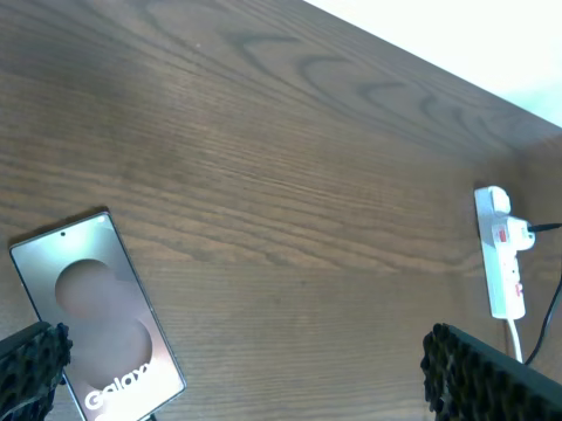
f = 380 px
Input: Estimate the distance between the camera and the phone at (97,310).
Options: 1.764m | 0.956m | 0.519m | 0.281m
Output: 0.281m
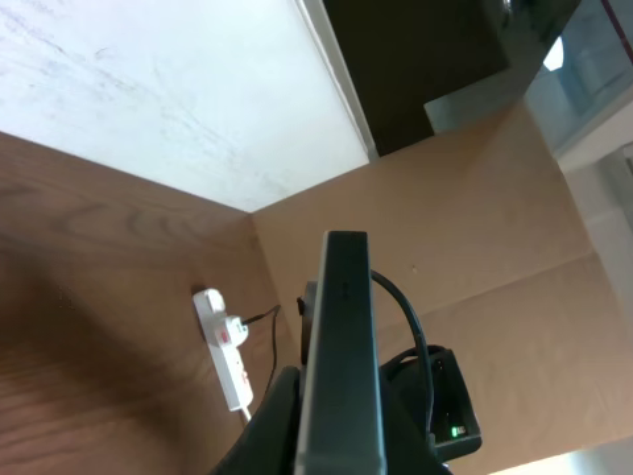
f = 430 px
Input: Estimate the distance between the camera and the socket at (227,350).
Options: 1.383m | 4.925m | 0.733m | 2.610m
Output: 0.733m
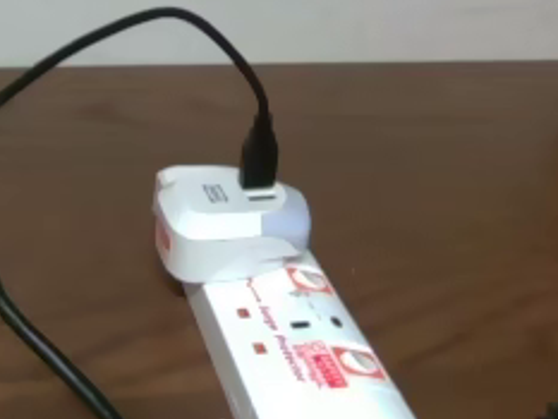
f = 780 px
Input: Estimate the distance between the camera and the point at (518,365).
Options: 0.385m | 0.205m
Output: 0.385m
